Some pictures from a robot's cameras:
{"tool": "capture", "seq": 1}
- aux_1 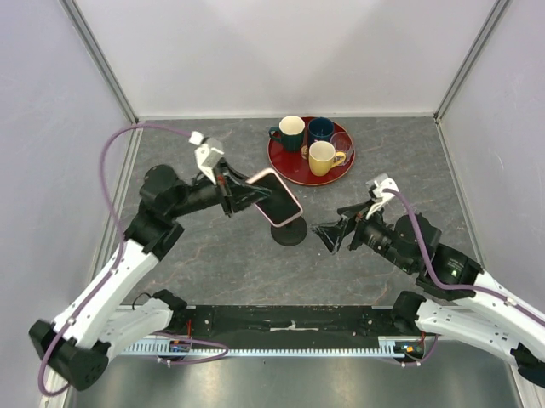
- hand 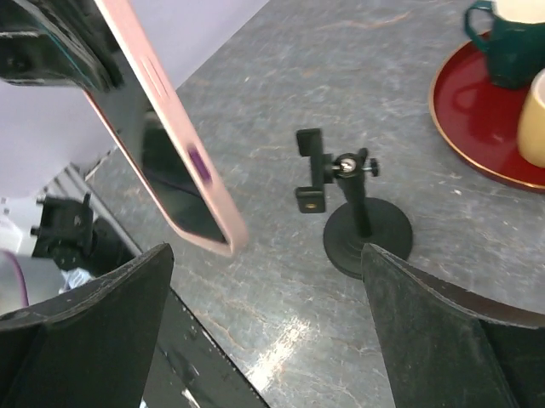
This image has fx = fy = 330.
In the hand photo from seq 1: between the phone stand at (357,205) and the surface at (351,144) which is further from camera The surface at (351,144) is further away.
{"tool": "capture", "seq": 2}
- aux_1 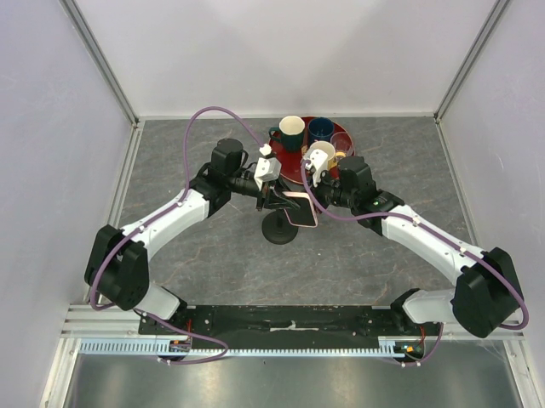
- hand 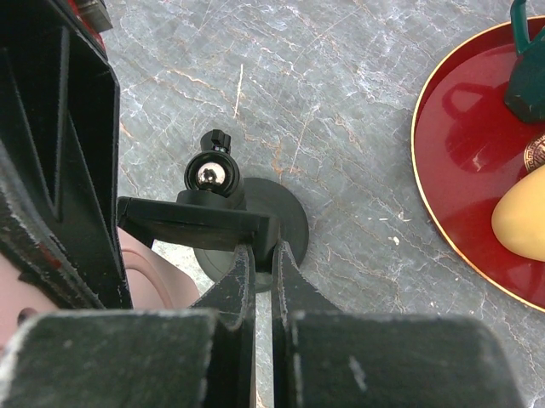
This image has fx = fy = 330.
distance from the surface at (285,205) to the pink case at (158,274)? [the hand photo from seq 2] About 19.1 cm apart.
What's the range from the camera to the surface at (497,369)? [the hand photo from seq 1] Maybe 6.1 cm.
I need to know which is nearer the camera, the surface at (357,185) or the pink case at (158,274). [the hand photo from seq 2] Pretty sure it's the pink case at (158,274).
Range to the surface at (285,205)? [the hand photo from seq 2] Close to 32.5 cm.
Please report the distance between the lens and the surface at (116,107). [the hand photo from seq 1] I'd estimate 16.5 cm.
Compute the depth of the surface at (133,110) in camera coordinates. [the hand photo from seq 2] Approximately 37.7 cm.
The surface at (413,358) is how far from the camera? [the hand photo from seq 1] Estimated at 9.7 cm.
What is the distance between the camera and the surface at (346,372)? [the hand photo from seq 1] 37.1 cm.
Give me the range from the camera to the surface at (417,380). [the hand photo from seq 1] It's about 9.4 cm away.
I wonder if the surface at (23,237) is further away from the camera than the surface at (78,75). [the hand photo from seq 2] Nope
